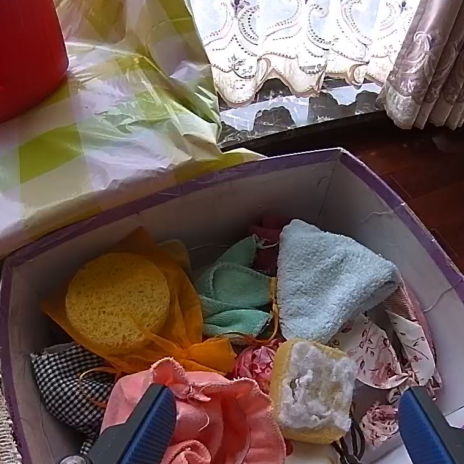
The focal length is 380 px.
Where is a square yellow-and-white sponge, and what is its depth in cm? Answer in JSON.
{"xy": [317, 391], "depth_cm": 22.9}
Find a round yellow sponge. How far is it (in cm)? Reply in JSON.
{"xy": [117, 302], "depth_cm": 24.7}
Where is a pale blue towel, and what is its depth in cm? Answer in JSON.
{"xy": [329, 277], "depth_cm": 28.8}
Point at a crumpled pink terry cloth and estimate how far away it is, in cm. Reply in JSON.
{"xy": [205, 442], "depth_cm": 17.0}
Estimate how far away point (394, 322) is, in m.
0.287
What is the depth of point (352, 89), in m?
1.268
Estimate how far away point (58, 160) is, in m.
0.241
